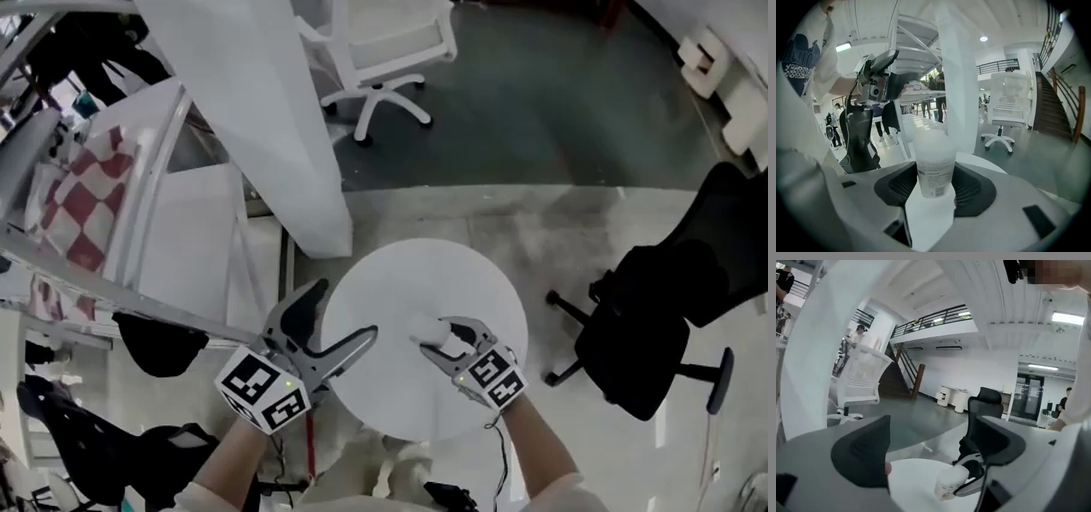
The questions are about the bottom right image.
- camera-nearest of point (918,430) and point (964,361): Point (918,430)
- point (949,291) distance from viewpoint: 279 cm
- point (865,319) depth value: 394 cm
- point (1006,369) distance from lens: 282 cm
